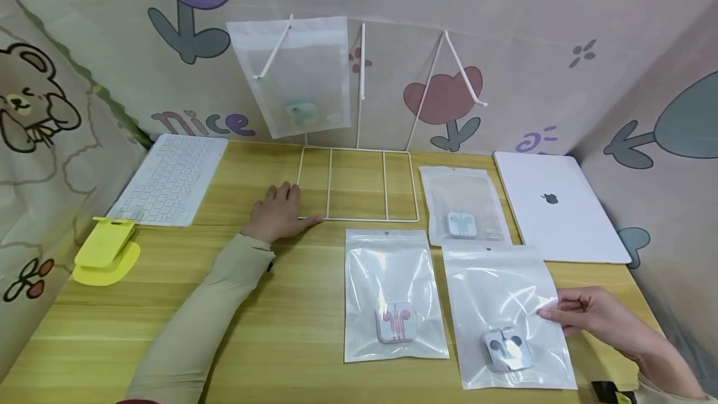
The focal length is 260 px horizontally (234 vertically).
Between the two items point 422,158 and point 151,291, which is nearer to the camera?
point 151,291

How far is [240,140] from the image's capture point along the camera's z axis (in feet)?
1.93

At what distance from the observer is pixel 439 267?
47.7cm

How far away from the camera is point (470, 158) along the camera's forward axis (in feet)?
2.12

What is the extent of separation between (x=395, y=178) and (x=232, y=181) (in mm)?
346

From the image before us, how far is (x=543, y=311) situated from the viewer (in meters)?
0.39

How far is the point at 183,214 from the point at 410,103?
493 millimetres

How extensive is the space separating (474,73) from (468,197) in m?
0.27

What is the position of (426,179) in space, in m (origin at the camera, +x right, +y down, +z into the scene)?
(0.135, -0.053, 0.581)

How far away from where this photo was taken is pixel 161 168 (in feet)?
1.76

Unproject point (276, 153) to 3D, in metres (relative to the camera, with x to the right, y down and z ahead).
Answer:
(-0.203, -0.119, 0.591)

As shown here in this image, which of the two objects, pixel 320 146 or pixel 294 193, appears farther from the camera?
pixel 320 146

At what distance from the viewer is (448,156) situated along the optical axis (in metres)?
0.64

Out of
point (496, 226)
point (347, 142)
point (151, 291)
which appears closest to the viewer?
point (151, 291)

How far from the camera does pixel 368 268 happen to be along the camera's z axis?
1.493 feet

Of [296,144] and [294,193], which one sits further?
[296,144]

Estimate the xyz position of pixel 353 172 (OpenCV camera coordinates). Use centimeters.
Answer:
(-2.9, -7.0, 58.5)

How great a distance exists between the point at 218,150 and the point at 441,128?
498 mm

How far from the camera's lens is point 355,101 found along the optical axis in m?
0.51

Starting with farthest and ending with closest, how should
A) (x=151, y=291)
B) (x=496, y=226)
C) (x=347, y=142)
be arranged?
1. (x=347, y=142)
2. (x=496, y=226)
3. (x=151, y=291)

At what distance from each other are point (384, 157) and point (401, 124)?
3.77 inches

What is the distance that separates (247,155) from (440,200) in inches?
17.17

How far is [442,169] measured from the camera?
0.61 metres
